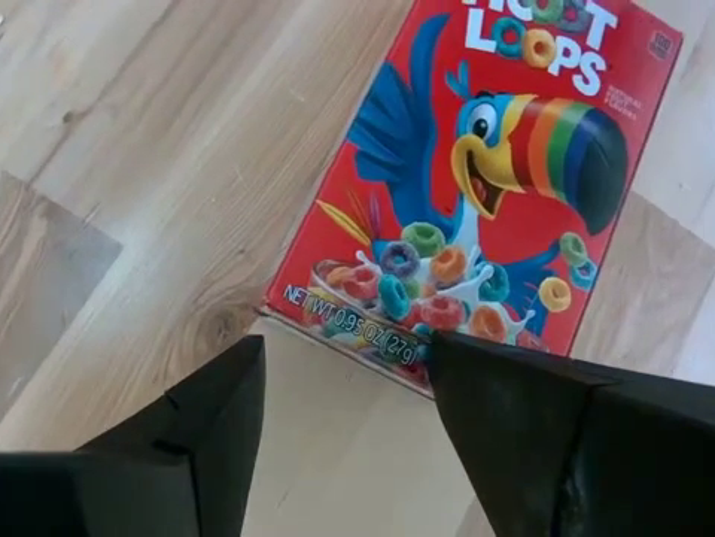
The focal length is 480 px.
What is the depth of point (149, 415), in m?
0.068
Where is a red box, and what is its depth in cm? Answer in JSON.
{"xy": [452, 239], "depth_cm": 11.6}
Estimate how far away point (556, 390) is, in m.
0.067
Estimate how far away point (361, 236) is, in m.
0.114
